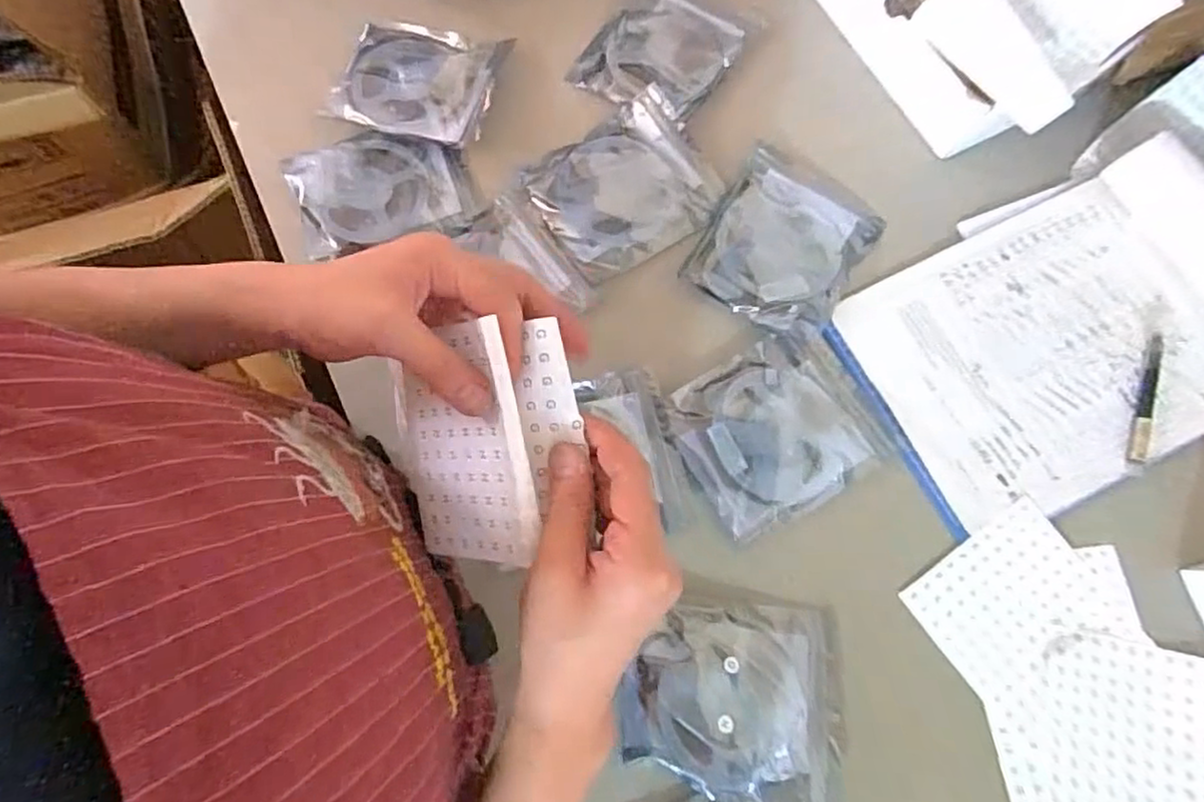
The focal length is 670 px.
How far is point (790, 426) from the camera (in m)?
0.508
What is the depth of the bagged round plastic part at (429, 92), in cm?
59.2
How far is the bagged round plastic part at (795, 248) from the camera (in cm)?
55.0
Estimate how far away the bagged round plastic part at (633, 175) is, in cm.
56.6
